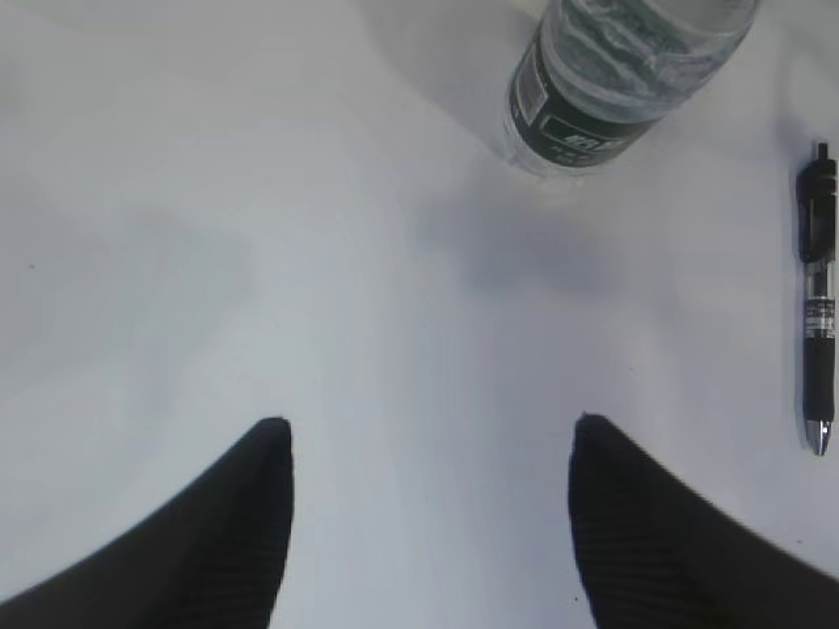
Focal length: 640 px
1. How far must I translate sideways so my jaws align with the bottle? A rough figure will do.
Just about 5 centimeters right.
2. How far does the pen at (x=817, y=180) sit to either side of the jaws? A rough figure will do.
That's 18 centimeters right.
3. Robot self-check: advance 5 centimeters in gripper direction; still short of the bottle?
yes
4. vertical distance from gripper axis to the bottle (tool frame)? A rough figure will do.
Around 7 centimeters up, I think.
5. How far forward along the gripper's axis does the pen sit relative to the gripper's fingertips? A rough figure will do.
The pen: 19 centimeters.
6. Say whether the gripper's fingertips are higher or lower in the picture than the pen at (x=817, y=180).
In the picture, the gripper's fingertips appear lower than the pen at (x=817, y=180).
